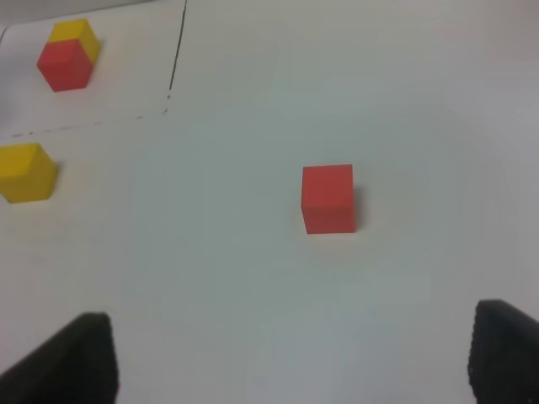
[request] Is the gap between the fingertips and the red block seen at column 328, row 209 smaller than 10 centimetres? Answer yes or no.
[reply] no
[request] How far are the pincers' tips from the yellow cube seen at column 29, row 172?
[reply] 42.5 centimetres
